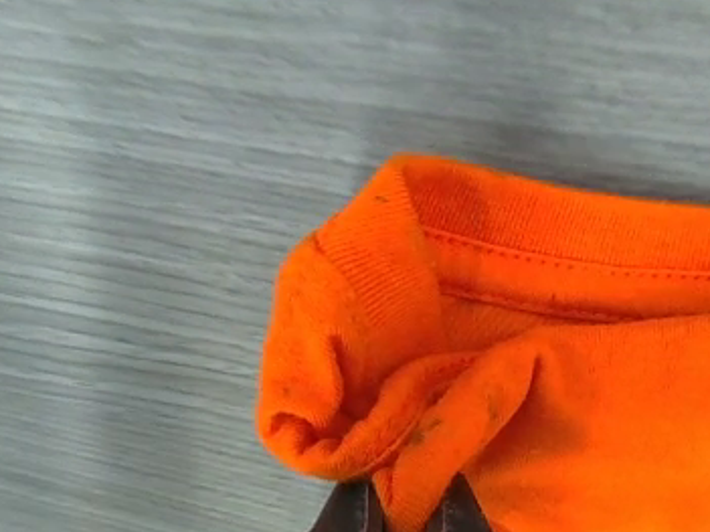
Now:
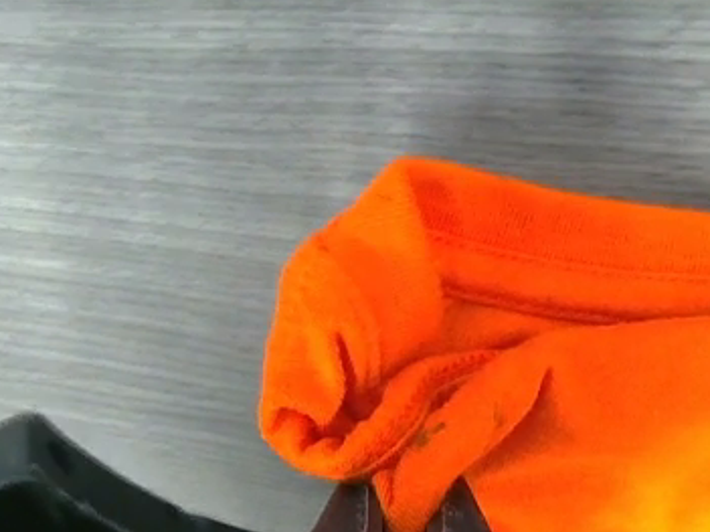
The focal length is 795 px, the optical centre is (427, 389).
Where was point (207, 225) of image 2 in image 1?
[197, 133]
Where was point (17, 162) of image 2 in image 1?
out of view
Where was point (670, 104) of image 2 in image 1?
out of view
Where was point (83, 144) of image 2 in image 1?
[40, 21]
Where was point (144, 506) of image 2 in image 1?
moved
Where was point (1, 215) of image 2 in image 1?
out of view
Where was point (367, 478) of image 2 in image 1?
on the gripper
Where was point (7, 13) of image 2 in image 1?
out of view
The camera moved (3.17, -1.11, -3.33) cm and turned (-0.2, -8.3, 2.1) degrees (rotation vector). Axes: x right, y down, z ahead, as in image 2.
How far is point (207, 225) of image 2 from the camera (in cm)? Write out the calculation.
Same point in image 1: (197, 133)
Lens distortion: small
Corrected for the turn = (197, 133) rotated by (0.2, 8.3, -2.1) degrees = (309, 144)
Parallax in x = 309 − 207 = 102 px
Pixels from centre = 309 − 427 = -118 px
Depth = (focal length × move right − pixels from centre × move ahead) / parallax = (795 × 3.17 − (-118) × (-3.33)) / 102 = (2520.15 − 392.94) / 102 = 2127.21 / 102 = 20.9 cm
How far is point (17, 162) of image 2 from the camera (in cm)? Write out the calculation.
Same point in image 1: out of view, so can't triangulate
Depth ≈ 22.3 cm
